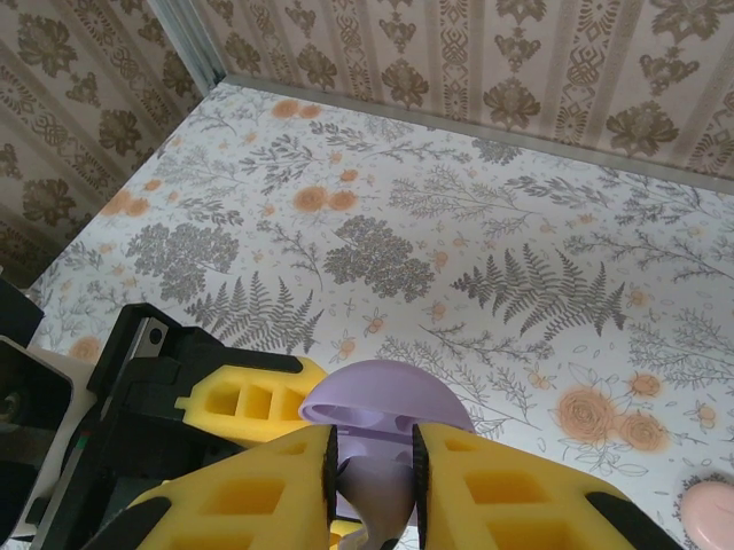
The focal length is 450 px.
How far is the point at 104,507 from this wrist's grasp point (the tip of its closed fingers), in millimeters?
99

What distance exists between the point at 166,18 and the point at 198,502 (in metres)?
0.774

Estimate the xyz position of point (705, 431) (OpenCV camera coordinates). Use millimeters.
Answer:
(259, 121, 342)

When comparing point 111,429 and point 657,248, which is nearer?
point 111,429

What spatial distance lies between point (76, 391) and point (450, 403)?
0.121 meters

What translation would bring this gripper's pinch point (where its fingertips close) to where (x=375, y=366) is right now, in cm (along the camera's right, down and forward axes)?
(0.0, -1.1, 2.7)

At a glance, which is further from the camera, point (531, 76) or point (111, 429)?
point (531, 76)

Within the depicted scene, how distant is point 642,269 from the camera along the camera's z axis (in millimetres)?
418

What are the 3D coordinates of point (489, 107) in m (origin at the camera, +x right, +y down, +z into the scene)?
(0.146, -0.206, 0.549)

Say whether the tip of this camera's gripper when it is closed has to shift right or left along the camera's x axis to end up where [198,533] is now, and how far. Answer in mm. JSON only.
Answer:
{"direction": "left", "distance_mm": 23}

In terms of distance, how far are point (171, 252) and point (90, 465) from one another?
0.441 metres

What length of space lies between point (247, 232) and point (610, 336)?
399mm

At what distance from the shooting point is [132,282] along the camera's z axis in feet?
1.727

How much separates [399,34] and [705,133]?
1.131 ft

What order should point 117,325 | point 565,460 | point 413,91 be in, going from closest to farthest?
point 117,325
point 565,460
point 413,91

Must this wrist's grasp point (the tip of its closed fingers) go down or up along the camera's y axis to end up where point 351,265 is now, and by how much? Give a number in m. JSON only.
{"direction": "up", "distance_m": 0.046}

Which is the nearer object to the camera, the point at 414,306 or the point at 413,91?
the point at 414,306

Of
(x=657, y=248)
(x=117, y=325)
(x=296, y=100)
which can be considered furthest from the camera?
(x=296, y=100)

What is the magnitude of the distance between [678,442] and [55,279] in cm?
67.6

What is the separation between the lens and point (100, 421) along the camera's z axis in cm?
14.5

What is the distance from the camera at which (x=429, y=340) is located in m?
0.421

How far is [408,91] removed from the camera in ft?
1.945

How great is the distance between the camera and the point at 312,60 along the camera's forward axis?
0.633m

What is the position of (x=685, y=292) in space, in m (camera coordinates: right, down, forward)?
(0.284, 0.016, 0.400)

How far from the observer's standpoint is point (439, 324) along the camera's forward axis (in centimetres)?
42.8

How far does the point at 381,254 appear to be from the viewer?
0.481 metres

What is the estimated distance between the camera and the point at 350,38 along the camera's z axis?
0.570 m
